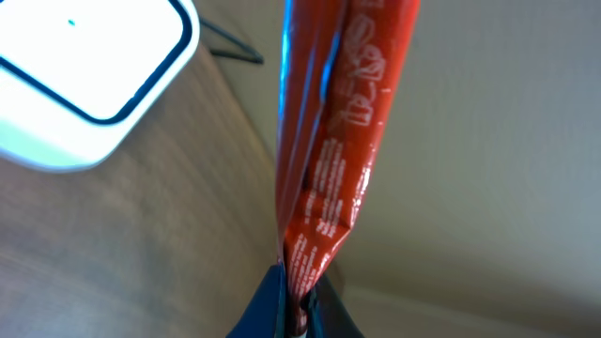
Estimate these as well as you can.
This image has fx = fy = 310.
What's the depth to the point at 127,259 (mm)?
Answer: About 255 millimetres
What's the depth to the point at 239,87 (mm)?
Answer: About 350 millimetres
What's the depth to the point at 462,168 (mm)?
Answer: About 322 millimetres
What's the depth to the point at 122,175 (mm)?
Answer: About 247 millimetres
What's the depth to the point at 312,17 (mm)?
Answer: About 66 millimetres
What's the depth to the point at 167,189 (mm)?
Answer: About 288 millimetres
